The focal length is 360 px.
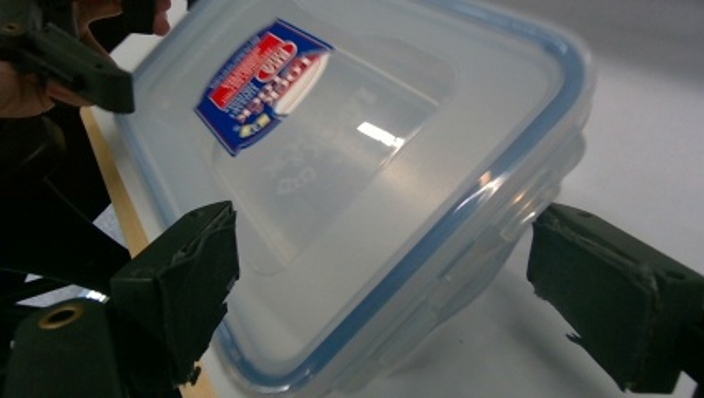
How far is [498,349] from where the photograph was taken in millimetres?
128

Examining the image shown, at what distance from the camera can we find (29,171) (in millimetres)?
342

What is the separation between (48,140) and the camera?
0.348 metres

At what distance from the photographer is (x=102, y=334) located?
55 millimetres

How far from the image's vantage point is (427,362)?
137 mm

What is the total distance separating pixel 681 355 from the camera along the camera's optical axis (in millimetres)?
62

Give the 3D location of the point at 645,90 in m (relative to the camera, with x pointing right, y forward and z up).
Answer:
(0.116, 0.141, 0.043)

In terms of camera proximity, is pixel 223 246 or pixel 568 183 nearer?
pixel 223 246

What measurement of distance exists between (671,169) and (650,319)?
9.6 centimetres

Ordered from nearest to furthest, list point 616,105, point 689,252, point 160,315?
point 160,315 → point 689,252 → point 616,105

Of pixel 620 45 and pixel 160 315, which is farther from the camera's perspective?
pixel 620 45

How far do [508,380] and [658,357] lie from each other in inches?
2.72

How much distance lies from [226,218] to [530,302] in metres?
0.109

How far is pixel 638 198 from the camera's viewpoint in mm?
128

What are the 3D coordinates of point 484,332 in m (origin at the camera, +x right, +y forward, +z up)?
(0.049, 0.132, -0.049)

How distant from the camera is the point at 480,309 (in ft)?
0.445

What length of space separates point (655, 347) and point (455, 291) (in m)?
0.069

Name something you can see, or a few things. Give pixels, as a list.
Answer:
- box [357, 166]
